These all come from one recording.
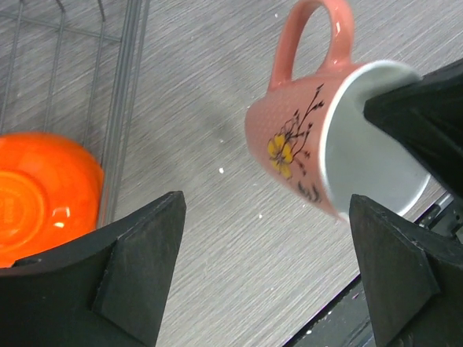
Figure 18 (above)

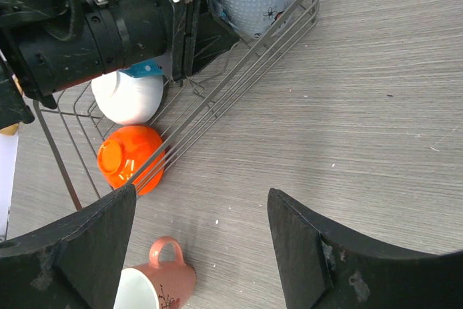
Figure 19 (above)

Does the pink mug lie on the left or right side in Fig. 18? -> Right.
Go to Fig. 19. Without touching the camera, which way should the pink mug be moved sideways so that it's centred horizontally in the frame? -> Right.
